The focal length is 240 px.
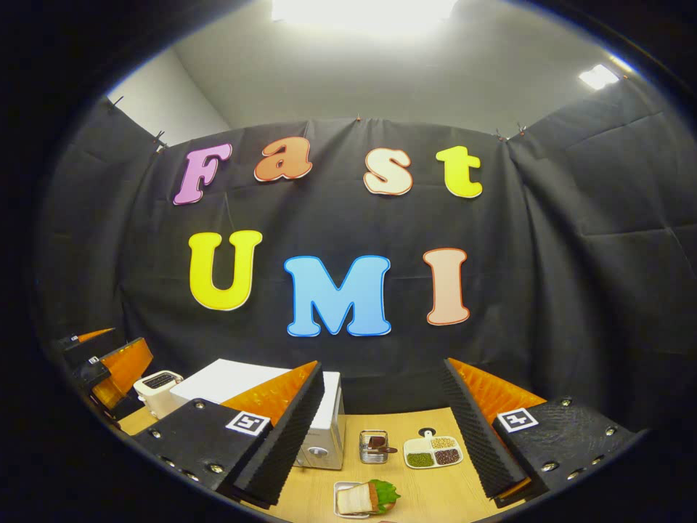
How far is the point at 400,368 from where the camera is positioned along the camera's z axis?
68.9 cm

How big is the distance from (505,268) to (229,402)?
919 millimetres

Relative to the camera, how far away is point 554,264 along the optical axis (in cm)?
59.5

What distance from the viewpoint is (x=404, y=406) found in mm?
651

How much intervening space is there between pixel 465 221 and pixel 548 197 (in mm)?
377

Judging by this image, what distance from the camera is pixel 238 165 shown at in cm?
77.6

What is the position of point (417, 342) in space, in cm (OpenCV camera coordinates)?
(22.3, 30.8, 70.6)

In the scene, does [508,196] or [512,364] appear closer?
[512,364]

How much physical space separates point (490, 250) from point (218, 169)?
3.726 ft

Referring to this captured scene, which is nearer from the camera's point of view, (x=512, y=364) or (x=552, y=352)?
(x=552, y=352)

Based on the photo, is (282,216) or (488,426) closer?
(488,426)

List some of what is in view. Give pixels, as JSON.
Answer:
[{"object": "wooden table", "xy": [449, 491]}]

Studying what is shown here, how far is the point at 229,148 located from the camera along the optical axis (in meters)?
0.783

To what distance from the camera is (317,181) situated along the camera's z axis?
0.778 metres

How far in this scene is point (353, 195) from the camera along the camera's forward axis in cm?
77.6

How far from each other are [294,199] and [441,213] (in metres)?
0.527

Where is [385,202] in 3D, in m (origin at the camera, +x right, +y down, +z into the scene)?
(0.124, -0.235, 0.778)

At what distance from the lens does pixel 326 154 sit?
79.5cm
